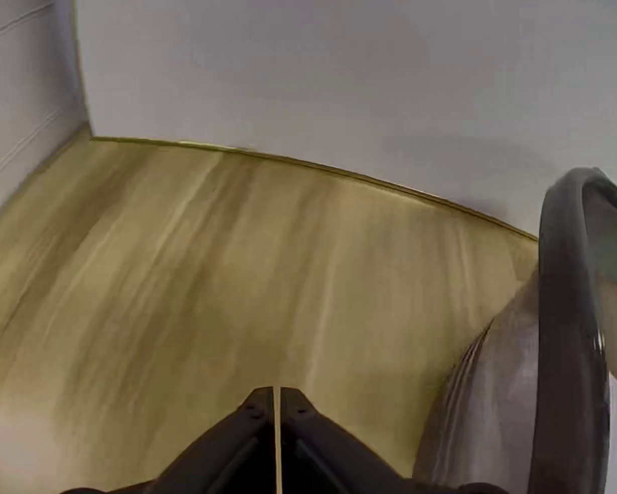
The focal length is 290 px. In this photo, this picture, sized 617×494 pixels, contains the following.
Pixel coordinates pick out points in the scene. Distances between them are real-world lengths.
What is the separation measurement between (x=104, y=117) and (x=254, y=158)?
257 mm

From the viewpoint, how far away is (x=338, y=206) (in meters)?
0.322

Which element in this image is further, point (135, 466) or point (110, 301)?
point (110, 301)

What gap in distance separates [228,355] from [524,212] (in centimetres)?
41.7

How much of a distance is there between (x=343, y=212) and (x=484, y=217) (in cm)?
20.4

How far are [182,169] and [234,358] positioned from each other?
0.245 m

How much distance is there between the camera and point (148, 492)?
4.0 centimetres

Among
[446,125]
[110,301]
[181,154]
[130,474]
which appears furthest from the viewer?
[181,154]

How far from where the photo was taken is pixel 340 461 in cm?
5.8

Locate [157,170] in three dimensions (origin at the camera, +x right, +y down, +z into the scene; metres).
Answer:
(-0.192, -0.102, 0.327)

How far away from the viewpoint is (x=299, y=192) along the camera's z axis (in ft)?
1.070

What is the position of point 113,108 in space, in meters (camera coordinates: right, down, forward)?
(-0.281, -0.212, 0.325)

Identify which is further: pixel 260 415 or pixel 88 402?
pixel 88 402

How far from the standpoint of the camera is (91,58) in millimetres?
263

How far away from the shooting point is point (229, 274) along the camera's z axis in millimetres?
253

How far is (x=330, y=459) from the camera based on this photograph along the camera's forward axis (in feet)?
0.193

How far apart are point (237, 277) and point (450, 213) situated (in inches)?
10.79

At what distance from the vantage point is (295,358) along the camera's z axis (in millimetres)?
218

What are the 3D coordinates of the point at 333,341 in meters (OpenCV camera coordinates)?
(0.022, 0.079, 0.231)

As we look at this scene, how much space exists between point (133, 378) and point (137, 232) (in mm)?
155

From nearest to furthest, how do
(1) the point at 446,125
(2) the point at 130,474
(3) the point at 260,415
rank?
(3) the point at 260,415 → (2) the point at 130,474 → (1) the point at 446,125

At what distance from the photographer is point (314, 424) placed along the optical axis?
0.241 ft
